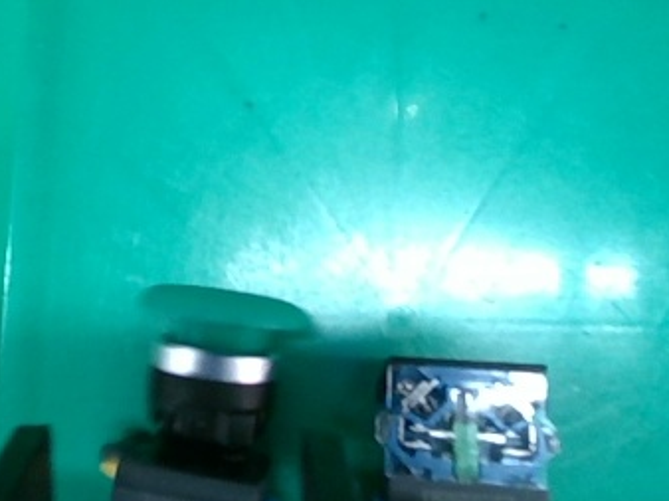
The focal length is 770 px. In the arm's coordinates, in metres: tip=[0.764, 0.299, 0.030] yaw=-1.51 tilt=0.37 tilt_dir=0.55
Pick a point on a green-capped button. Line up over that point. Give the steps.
Green-capped button: at (196, 426)
Where the gripper would land: (181, 471)
Offset right in the image ~ 0.004 m
Offset up in the image ~ 0.010 m
Image right, in the arm's axes = (cos(yaw), sin(yaw)) = (cos(-1.51), sin(-1.51)) = (0.061, -0.998)
Image up, in the arm's axes = (-sin(yaw), cos(yaw)) = (0.998, 0.061)
Move = offset right * image right + offset up * image up = 0.004 * (0.061, -0.998) + 0.010 * (0.998, 0.061) = (0.010, -0.003) m
Target = tip + move = (0.764, 0.299) + (0.010, -0.003) = (0.774, 0.296) m
Distance to move = sqrt(0.010**2 + (-0.003)**2) = 0.010 m
Lined up to begin with (within 0.02 m)? 0.010 < 0.02, so yes
